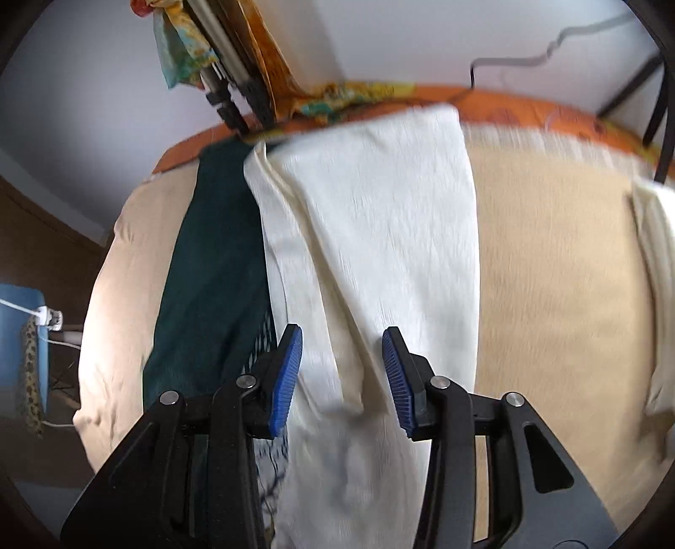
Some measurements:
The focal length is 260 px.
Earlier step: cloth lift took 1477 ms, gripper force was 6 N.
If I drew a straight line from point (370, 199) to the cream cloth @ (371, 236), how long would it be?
About 0.027 metres
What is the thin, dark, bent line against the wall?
A cable
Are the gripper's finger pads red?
No, they're blue.
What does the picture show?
A black gripper with blue finger pads is over a white cloth lying beside a dark green cloth on a tan covered surface, with a pale wall behind.
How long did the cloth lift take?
1477 ms
